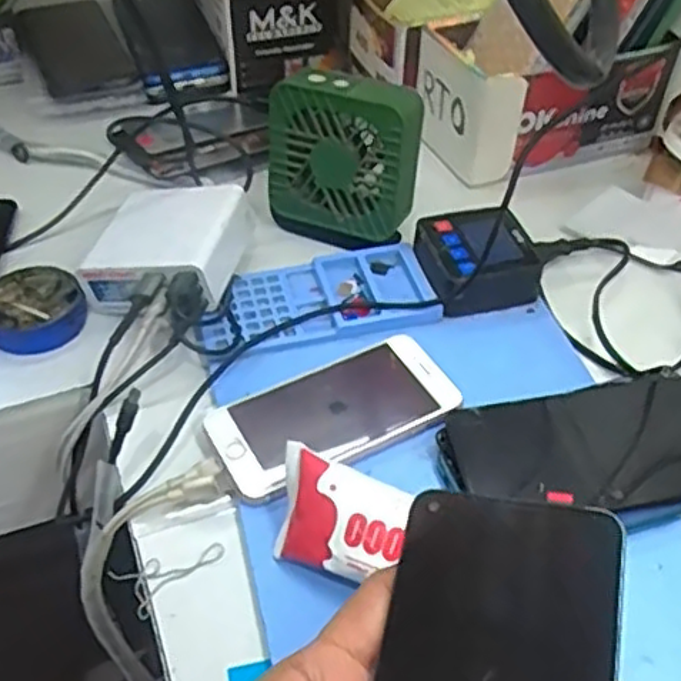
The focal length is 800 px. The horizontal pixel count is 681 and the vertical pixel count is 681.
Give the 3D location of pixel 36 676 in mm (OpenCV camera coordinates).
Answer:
(-411, 453, 1077)

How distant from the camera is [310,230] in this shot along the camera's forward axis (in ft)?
1.86

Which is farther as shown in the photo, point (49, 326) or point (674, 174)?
point (674, 174)

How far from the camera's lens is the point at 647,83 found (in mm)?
631

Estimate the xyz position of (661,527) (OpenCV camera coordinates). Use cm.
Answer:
(16.6, 9.7, 40.7)

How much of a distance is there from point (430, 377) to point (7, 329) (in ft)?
0.84

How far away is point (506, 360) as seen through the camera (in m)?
0.49

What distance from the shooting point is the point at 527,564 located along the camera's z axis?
26.3cm

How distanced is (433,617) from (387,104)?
333 millimetres

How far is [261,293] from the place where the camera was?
0.52 m

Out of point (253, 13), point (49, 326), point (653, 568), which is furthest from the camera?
point (253, 13)

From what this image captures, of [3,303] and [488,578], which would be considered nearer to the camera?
[488,578]

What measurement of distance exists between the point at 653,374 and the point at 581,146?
10.19 inches

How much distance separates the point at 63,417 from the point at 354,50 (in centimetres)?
41.5

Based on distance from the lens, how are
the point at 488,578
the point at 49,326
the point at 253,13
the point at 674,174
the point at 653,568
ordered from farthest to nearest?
the point at 253,13 > the point at 674,174 > the point at 49,326 > the point at 653,568 > the point at 488,578

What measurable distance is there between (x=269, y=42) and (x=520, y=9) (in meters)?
0.33

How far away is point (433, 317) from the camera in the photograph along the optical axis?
50.4 cm

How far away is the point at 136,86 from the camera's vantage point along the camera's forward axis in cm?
69.1

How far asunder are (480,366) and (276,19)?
1.265 ft

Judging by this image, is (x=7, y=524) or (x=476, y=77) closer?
(x=7, y=524)

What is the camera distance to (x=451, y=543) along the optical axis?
27.0 centimetres

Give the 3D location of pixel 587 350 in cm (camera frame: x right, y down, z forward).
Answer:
(15.8, 0.6, 50.5)

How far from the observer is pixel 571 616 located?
0.25 m
